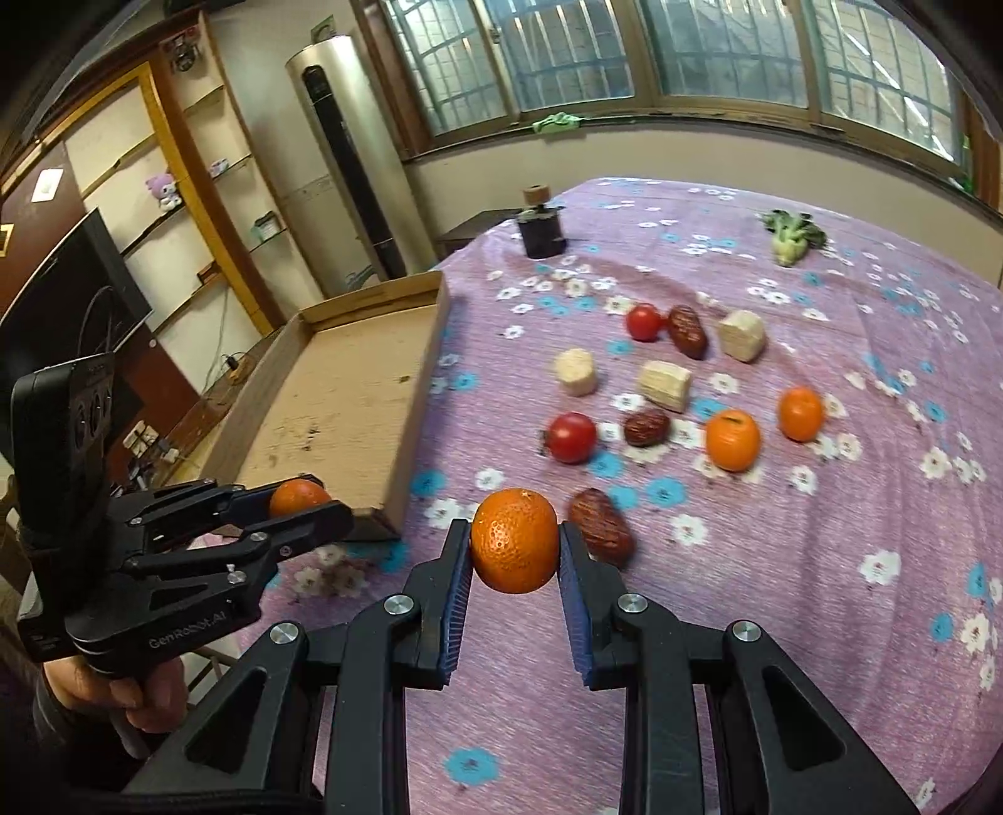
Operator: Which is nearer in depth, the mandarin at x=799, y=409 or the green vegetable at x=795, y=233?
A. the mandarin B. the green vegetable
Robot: A.
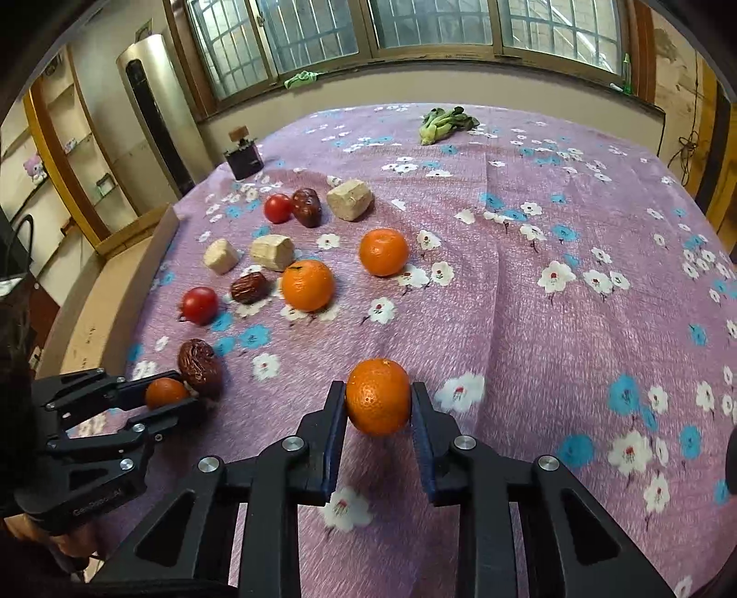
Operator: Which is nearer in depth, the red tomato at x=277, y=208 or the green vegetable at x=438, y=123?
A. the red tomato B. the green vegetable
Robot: A.
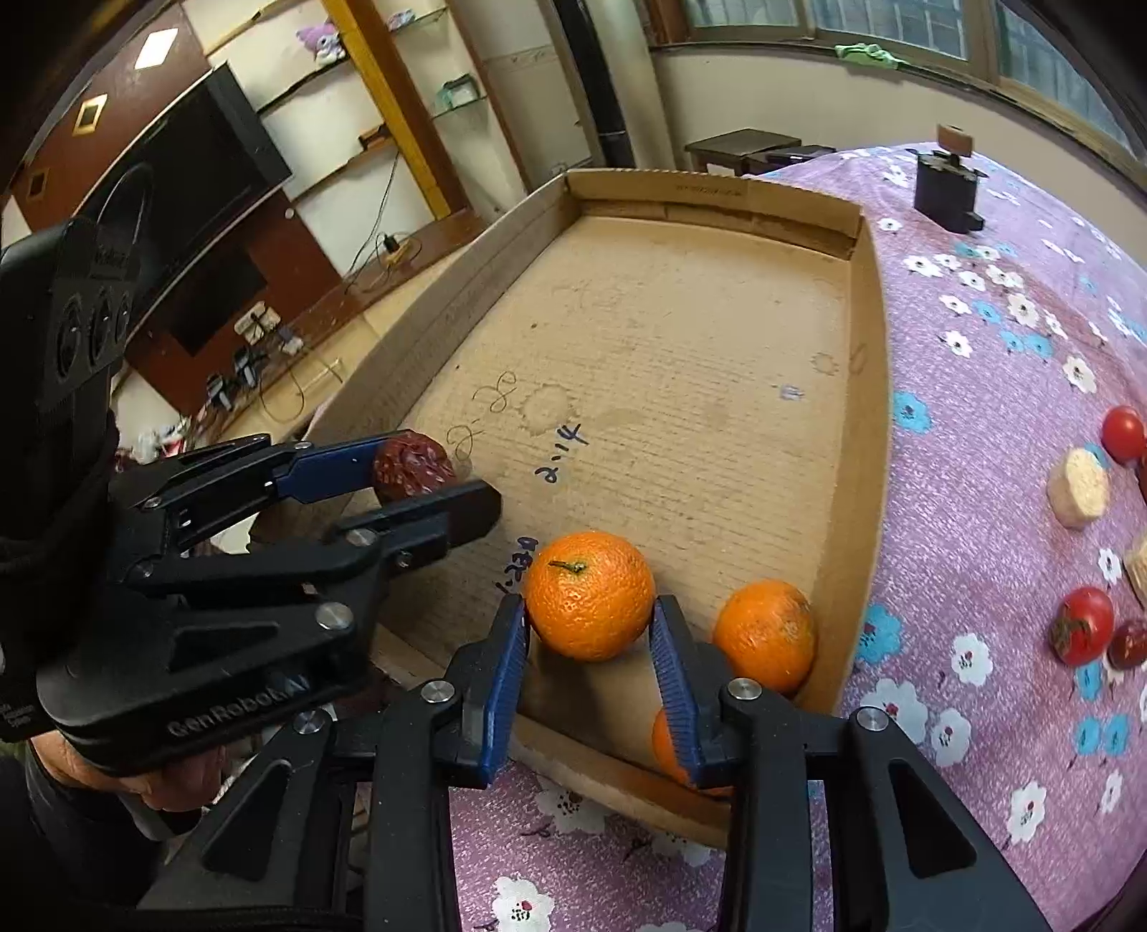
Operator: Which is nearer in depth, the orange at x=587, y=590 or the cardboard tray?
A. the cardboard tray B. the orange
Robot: B.
